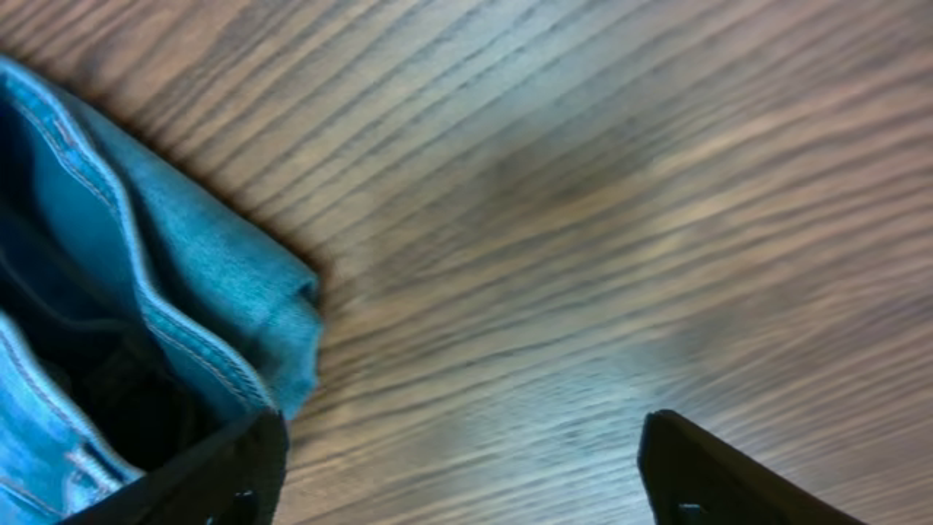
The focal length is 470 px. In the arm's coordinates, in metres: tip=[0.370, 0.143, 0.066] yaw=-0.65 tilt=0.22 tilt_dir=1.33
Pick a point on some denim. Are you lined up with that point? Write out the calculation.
Denim: at (161, 323)
Going straight down, the gripper lands at: (482, 312)
Offset right in the picture ~ -0.086 m
Offset up in the picture ~ 0.010 m (measured in the arm's xy plane; from this camera angle, the point appears below the landing spot)
Picture right, in the arm's axes = (cos(yaw), sin(yaw)) = (cos(-0.65), sin(-0.65)) = (0.796, -0.605)
Picture up, in the arm's axes = (-sin(yaw), cos(yaw)) = (0.605, 0.796)
Move = offset right * picture right + offset up * picture up = -0.086 * (0.796, -0.605) + 0.010 * (0.605, 0.796) = (-0.062, 0.060) m
Goal = tip + move = (0.370, 0.143) + (-0.062, 0.060) = (0.308, 0.203) m
Distance to move = sqrt((-0.062)**2 + 0.060**2) = 0.086 m
Lined up (within 0.02 m)? 0.086 >= 0.02, so no
